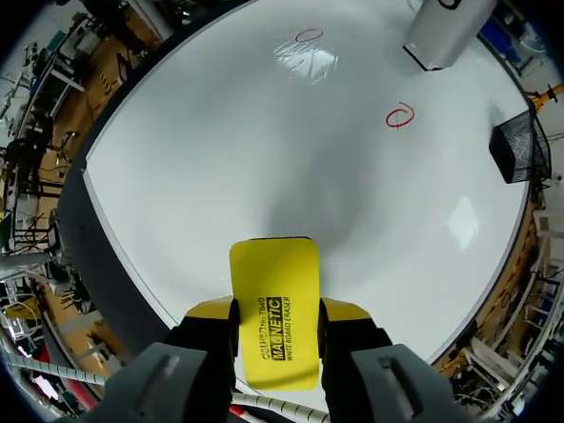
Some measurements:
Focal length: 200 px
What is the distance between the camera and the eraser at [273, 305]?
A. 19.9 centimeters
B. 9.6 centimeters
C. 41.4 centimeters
B
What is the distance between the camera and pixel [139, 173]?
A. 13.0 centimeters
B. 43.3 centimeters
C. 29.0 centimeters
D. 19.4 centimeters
D
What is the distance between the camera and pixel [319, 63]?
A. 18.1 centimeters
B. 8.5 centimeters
A
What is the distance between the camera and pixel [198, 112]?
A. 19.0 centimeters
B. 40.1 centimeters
A
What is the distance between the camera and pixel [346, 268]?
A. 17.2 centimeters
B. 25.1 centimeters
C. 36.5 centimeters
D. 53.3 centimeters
A
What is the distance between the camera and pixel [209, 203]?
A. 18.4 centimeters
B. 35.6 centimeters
A
